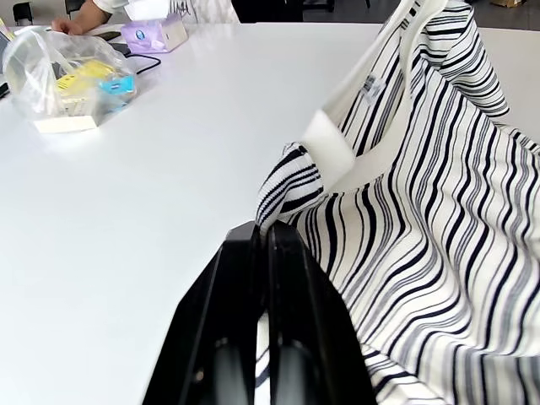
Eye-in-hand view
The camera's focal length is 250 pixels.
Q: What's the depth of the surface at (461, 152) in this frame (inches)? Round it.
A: Its depth is about 9 in.
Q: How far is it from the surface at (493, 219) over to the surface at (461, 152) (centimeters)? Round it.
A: Straight line: 8 cm.
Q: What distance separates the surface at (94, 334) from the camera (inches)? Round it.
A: It's 8 in away.
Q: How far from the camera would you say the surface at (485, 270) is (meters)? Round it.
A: Roughly 0.17 m from the viewpoint.
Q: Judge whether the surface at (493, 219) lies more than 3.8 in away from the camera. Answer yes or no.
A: Yes
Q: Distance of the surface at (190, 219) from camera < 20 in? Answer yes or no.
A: Yes
